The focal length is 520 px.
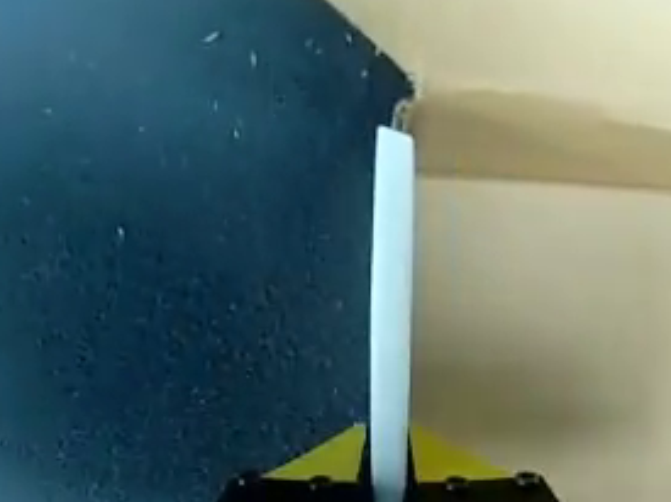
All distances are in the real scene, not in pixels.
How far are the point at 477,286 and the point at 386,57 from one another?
57 millimetres

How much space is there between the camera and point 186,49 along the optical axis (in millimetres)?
119

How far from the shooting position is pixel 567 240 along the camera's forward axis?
10.9 cm

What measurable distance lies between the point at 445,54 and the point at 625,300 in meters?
0.073

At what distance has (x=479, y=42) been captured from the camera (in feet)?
0.367

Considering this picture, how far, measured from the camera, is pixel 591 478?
11.0 centimetres

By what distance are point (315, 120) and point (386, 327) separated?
2.11 inches

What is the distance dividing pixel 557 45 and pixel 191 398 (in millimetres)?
125

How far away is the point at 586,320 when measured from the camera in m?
0.108

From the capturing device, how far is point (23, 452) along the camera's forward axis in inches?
4.94

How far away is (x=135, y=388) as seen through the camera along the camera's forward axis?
0.397ft

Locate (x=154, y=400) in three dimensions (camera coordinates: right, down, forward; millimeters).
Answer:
(-46, 38, 121)

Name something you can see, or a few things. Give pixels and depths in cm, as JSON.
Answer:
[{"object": "box floor", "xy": [657, 381], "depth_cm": 10.7}]

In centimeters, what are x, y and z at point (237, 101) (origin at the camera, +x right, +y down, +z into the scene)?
(-2.4, -3.6, 11.8)

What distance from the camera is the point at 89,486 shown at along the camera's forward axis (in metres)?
0.123
